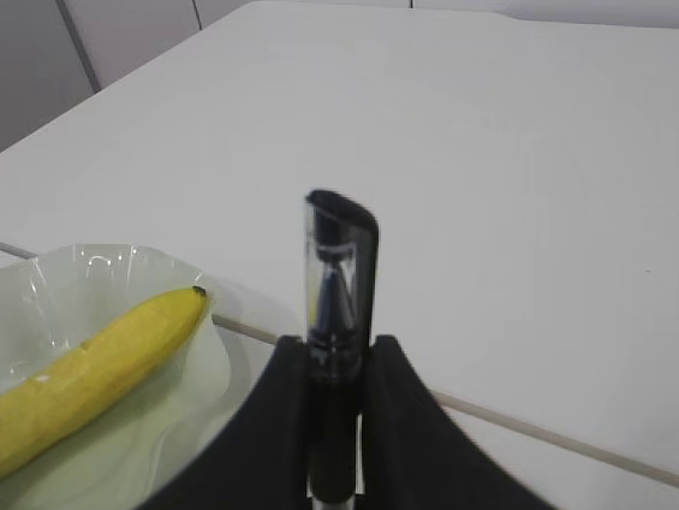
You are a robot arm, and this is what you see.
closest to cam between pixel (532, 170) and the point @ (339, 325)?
The point @ (339, 325).
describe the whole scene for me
A pale green bowl with a yellow banana-shaped item in it sits at the left on a white surface. In the middle, dark gripper fingers come up from the bottom edge around an upright dark piece with a shiny, clear-looking section. The rest of the surface is mostly empty.
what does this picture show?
A wrist camera view of a white surface with a pale bowl holding a yellow banana-shaped item, and dark gripper parts in the foreground.
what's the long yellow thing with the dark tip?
looks like a banana
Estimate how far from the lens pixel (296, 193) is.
20.4 inches.
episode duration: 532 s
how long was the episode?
532 s
